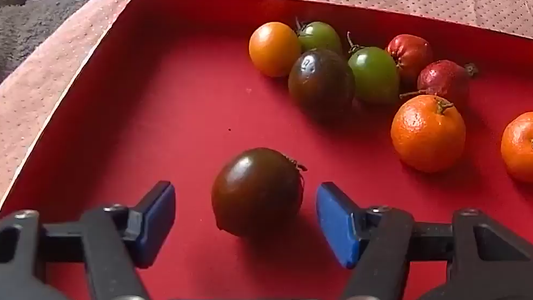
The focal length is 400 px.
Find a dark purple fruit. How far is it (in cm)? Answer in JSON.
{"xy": [259, 188], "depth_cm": 15.4}
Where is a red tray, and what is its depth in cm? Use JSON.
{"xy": [168, 98], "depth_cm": 23.2}
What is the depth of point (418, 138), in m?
0.181
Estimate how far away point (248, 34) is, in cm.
26.6
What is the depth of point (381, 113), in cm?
22.3
